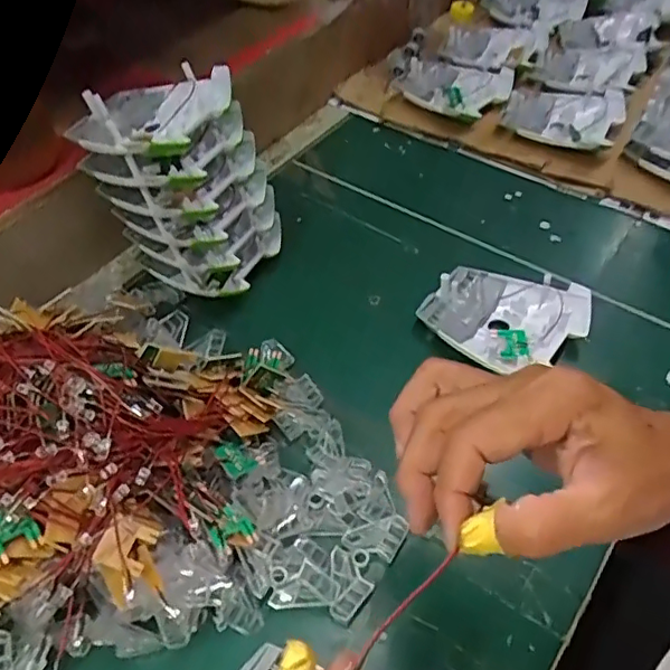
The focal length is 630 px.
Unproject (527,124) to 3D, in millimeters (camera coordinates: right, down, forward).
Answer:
(195, -214, 640)

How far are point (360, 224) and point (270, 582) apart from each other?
1.069ft

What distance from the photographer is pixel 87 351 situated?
0.379 m

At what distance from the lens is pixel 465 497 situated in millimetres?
237

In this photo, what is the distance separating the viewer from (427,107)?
666 mm

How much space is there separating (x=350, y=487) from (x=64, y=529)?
0.538 ft

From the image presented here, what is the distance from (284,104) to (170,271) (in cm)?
25.6

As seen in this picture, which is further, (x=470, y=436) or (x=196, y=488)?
(x=196, y=488)

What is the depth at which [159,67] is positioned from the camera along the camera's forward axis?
56.2 centimetres

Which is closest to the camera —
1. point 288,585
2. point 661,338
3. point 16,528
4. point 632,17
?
point 16,528

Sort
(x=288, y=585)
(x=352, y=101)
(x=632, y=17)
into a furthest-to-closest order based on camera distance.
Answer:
(x=632, y=17)
(x=352, y=101)
(x=288, y=585)

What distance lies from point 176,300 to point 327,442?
0.588 ft

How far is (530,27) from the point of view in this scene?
78.3cm

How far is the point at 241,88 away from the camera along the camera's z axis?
0.606 metres

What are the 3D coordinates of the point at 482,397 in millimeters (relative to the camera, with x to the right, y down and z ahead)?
(61, 26, 257)

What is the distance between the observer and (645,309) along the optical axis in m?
0.488

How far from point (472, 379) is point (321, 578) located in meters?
0.154

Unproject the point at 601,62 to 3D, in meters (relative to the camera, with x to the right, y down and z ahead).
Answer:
(0.317, -0.325, 0.751)

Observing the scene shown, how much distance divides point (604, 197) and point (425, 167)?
0.170 m

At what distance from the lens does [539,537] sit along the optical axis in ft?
0.730

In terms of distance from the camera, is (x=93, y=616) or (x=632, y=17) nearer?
(x=93, y=616)

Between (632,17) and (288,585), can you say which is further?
(632,17)

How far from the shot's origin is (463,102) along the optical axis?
66.0 centimetres
